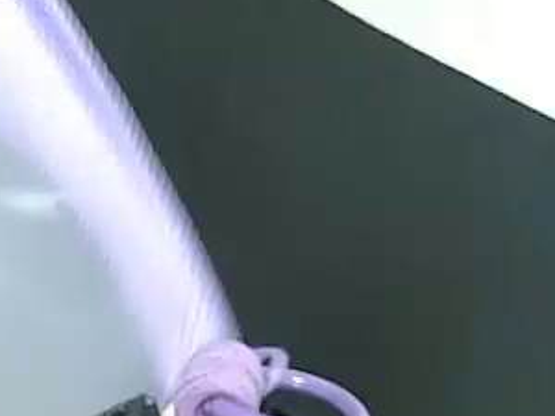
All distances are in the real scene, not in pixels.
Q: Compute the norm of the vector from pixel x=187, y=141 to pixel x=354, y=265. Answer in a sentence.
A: That's roughly 3.6in.
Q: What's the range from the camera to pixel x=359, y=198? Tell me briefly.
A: Roughly 15.0in.
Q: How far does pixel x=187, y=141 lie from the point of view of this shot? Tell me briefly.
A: 13.6in from the camera.
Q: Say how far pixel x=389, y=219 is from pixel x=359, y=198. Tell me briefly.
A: Somewhere around 0.7in.
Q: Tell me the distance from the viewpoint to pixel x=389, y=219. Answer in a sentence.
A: The depth is 15.3in.
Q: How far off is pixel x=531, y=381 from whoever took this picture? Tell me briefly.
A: Around 16.1in.
